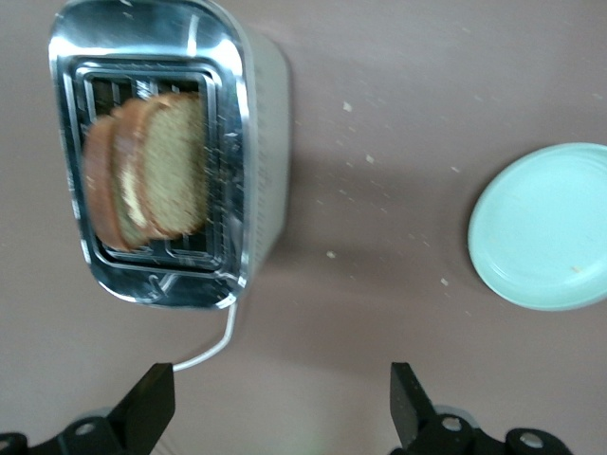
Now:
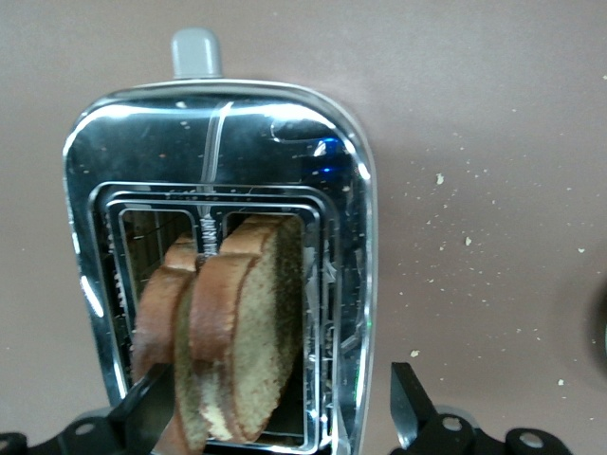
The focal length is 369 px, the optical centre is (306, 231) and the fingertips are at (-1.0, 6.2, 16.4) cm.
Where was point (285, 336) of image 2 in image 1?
[197, 186]
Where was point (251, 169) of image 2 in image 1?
[166, 45]
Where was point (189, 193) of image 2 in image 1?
[130, 65]
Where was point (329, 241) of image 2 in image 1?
[221, 100]
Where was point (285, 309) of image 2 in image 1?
[197, 165]
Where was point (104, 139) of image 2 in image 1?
[76, 23]
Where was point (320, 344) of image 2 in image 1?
[216, 175]
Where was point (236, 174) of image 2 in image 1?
[158, 49]
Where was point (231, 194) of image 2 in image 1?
[157, 66]
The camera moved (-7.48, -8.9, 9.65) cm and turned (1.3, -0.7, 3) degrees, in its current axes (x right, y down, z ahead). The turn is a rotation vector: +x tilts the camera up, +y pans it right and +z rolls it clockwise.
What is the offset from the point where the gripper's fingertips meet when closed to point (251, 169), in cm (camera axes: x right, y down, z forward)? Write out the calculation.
Match in image 1: (166, 45)
Lens distortion: small
Without the rotation = (166, 45) rotated by (-1.3, 0.7, -3) degrees = (163, 64)
Disparity in y = 64 - 169 = -105 px
Pixels from centre = 64 - 231 = -167 px
Depth = (focal length * move down - pixels from centre * move ahead) / disparity = (369 * (-8.9) - (-167) * 9.65) / (-105) = (-3284.1 - (-1611.55)) / (-105) = -1672.55 / (-105) = 15.9 cm
Right of the camera = (x - centre x) * depth / focal length = (251 - 306) * 15.9 / 369 = -2.4 cm
Down from the camera = (y - centre y) * depth / focal length = (169 - 231) * 15.9 / 369 = -2.7 cm
Offset = (right, down, depth) - fingertips = (-2.4, -2.7, 15.9) - (-1.0, 6.2, 16.4) = (-1.4, -8.9, -0.5) cm
Would the fingertips close on that exact spot? no
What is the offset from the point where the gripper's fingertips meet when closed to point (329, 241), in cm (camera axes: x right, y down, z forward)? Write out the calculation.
Match in image 1: (221, 100)
Lens distortion: small
Without the rotation = (221, 100) rotated by (-1.3, 0.7, -3) degrees = (220, 114)
Disparity in y = 114 - 241 = -127 px
Pixels from centre = 114 - 231 = -117 px
Depth = (focal length * move down - pixels from centre * move ahead) / disparity = (369 * (-8.9) - (-117) * 9.65) / (-127) = (-3284.1 - (-1129.05)) / (-127) = -2155.05 / (-127) = 17.0 cm
Right of the camera = (x - centre x) * depth / focal length = (329 - 306) * 17.0 / 369 = 1.1 cm
Down from the camera = (y - centre y) * depth / focal length = (241 - 231) * 17.0 / 369 = 0.5 cm
Offset = (right, down, depth) - fingertips = (1.1, 0.5, 17.0) - (-1.0, 6.2, 16.4) = (2.1, -5.7, 0.6) cm
Would the fingertips close on that exact spot? no
